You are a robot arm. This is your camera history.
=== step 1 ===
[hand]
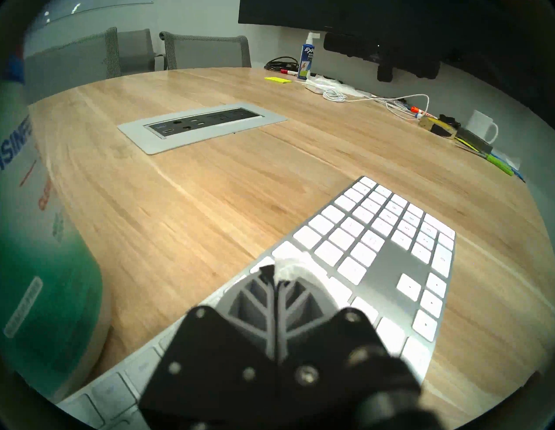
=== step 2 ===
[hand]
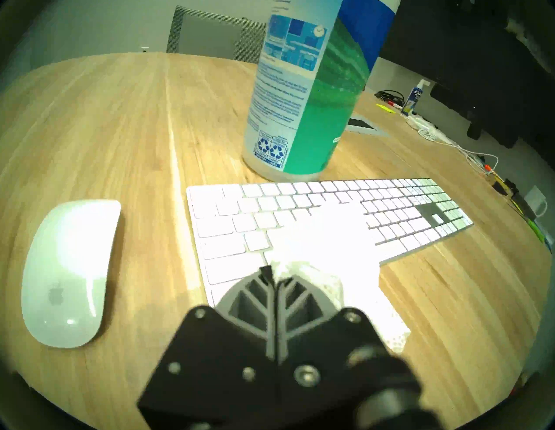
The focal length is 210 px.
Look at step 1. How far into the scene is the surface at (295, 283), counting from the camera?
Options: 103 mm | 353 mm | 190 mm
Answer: 103 mm
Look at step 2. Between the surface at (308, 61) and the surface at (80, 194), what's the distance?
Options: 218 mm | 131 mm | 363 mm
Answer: 218 mm
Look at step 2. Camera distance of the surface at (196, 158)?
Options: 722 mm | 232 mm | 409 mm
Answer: 232 mm
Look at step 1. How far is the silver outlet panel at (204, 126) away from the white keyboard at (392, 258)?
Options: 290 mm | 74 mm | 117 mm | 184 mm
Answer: 290 mm
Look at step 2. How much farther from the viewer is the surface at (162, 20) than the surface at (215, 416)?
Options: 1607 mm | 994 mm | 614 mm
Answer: 1607 mm
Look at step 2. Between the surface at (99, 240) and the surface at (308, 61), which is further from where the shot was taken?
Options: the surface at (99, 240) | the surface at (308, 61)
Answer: the surface at (308, 61)
